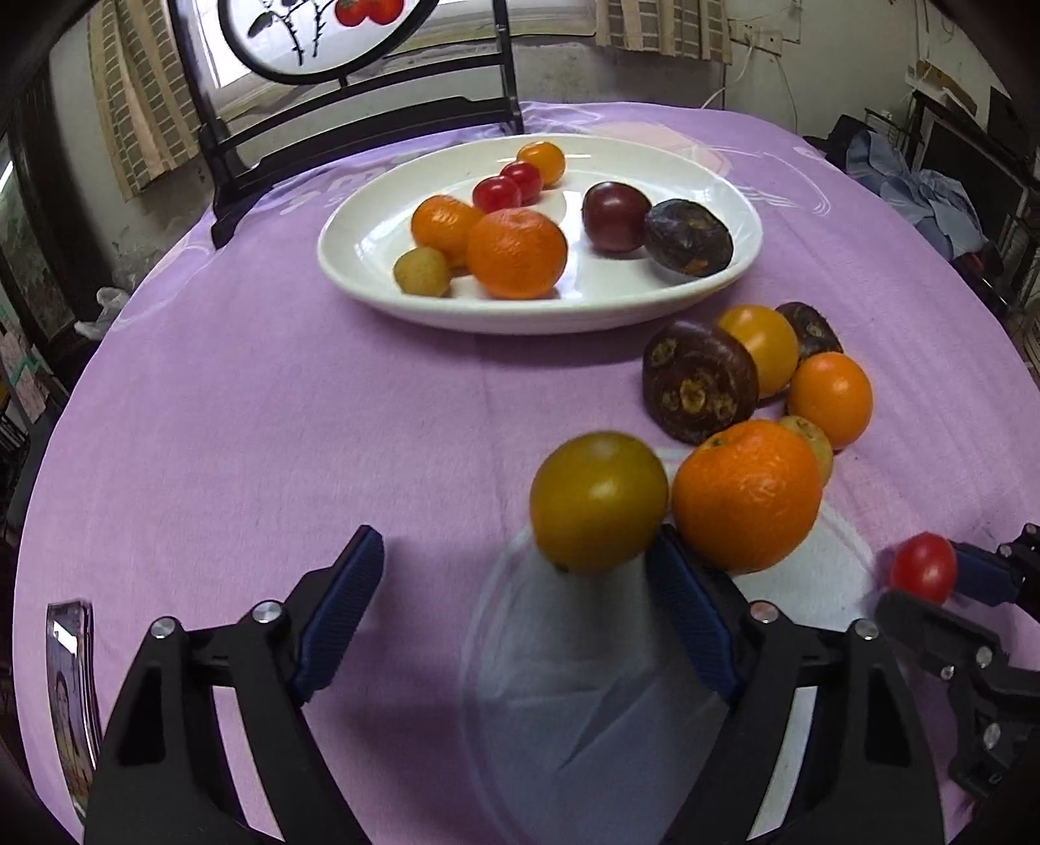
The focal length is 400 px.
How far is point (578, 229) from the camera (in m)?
0.214
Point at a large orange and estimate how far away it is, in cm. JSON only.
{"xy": [746, 496], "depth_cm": 8.3}
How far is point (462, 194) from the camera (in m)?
0.255
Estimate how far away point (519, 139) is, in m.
0.270
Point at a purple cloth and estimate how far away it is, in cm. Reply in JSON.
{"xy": [260, 423], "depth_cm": 16.0}
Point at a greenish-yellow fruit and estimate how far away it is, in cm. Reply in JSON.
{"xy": [598, 502], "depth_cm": 9.4}
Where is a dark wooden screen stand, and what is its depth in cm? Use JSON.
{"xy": [364, 137], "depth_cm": 33.0}
